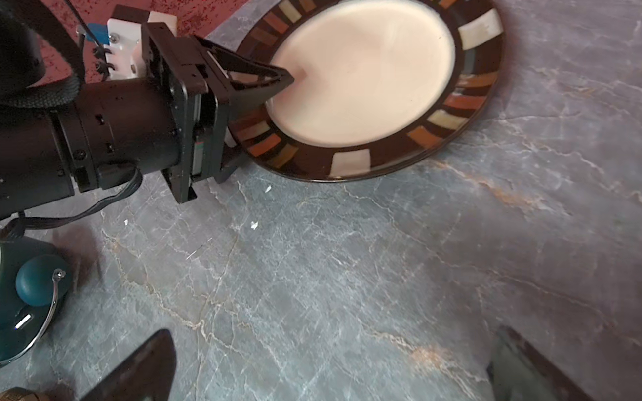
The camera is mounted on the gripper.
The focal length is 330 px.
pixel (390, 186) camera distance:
233 millimetres
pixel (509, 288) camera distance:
187 millimetres
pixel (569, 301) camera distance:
176 millimetres
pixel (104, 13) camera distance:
368 millimetres
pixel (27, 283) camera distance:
262 millimetres
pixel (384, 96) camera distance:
250 millimetres
